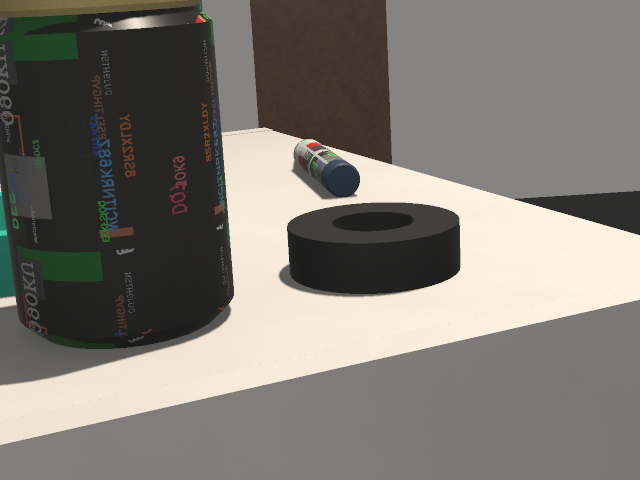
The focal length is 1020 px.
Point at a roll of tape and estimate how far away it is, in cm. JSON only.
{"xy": [374, 252], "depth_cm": 36.6}
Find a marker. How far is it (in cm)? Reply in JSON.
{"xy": [327, 168], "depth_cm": 53.2}
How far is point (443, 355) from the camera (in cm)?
31.6
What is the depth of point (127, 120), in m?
0.31
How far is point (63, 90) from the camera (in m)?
0.30
